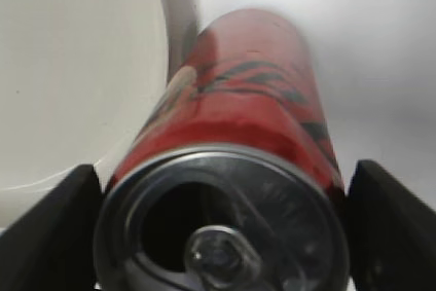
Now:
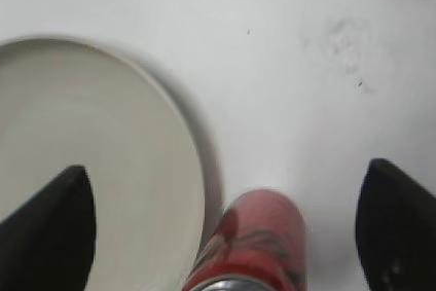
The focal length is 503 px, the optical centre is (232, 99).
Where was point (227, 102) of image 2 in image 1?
out of view
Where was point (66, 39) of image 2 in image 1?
out of view
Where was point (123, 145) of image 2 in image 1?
out of view
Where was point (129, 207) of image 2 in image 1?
[71, 43]
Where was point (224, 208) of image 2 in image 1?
[200, 35]
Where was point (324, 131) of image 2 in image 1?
out of view
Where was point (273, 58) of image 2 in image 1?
out of view
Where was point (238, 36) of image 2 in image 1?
out of view
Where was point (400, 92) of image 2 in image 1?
out of view
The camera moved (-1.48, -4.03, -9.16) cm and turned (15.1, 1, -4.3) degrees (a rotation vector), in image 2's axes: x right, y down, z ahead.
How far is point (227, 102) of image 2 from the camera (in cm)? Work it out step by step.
In image 1: out of view, so can't triangulate
Depth by eye ≈ 33.4 cm
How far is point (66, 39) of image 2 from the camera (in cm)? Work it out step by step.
In image 1: out of view, so can't triangulate
Depth by eye ≈ 31.2 cm
